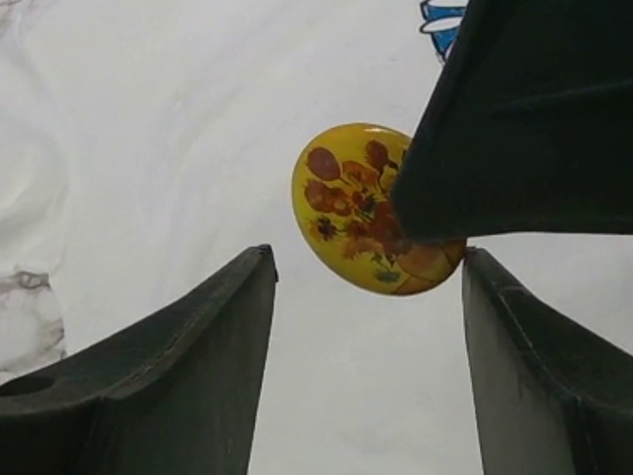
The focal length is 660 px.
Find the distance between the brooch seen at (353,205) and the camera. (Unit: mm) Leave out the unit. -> 151
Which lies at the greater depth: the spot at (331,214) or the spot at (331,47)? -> spot at (331,47)
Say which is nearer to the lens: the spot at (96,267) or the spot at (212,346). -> spot at (212,346)
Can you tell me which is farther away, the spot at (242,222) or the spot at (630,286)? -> spot at (242,222)
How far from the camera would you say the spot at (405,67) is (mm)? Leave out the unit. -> 419
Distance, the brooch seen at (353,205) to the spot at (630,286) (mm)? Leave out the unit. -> 255
